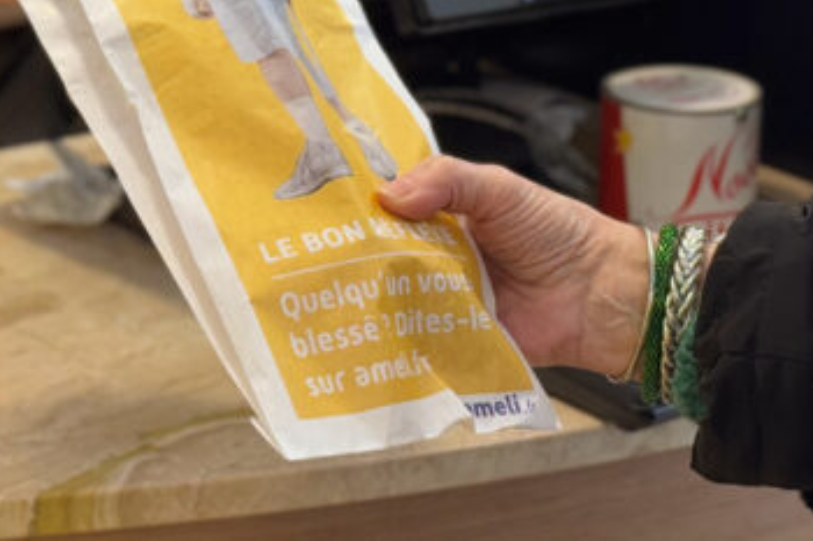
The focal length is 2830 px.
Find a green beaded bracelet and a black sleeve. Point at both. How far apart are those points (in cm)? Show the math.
Green beaded bracelet: pixel (658, 314), depth ≈ 119.5 cm
Black sleeve: pixel (763, 356), depth ≈ 113.1 cm
Offset across the image ≈ 3.2 cm
Depth offset = 119.5 - 113.1 = 6.4 cm
Total distance = sqrt(offset across the image^2 + depth offset^2) = sqrt(3.2^2 + 6.4^2) = 7.2 cm
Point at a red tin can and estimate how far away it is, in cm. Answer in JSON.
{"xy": [679, 145], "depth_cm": 137.3}
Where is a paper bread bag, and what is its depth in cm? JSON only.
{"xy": [228, 75], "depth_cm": 116.8}
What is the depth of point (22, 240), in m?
1.450
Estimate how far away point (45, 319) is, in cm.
135.2
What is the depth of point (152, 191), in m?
1.143
